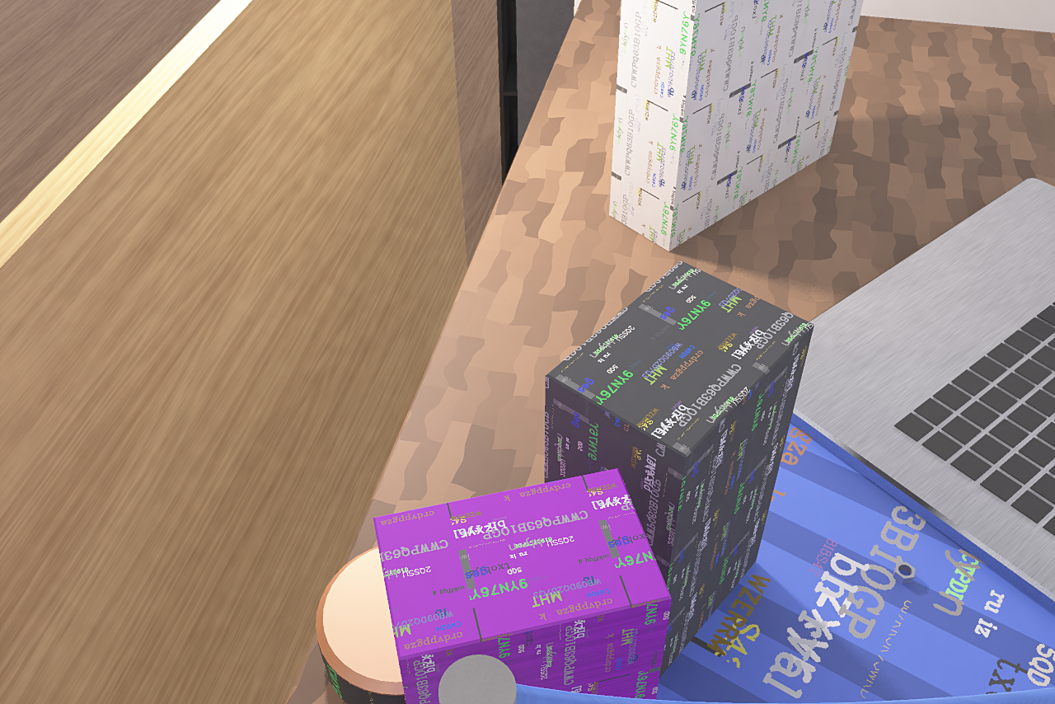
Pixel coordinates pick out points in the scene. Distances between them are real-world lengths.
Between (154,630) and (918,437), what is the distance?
49.3 centimetres

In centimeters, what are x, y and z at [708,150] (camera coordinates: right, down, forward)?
(12.5, -13.9, 71.6)

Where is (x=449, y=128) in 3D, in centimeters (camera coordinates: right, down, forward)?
(-9.0, -25.9, 119.9)

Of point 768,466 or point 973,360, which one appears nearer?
point 768,466

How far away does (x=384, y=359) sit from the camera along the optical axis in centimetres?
108.2

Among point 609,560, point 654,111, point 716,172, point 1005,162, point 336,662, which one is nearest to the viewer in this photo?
point 609,560

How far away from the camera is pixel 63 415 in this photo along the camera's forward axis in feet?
1.779

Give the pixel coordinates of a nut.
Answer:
(907,569)

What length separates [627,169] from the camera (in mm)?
741

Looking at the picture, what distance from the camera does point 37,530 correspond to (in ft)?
1.755

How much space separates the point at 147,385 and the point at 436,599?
34.6 cm

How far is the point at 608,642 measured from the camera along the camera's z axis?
0.354 meters

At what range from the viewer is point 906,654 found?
51.2cm

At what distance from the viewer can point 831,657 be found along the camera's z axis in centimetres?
51.1

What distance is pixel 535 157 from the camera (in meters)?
0.842

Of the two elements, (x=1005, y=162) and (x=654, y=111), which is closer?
(x=654, y=111)

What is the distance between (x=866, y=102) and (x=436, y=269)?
1.757 ft

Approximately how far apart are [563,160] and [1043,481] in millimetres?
433
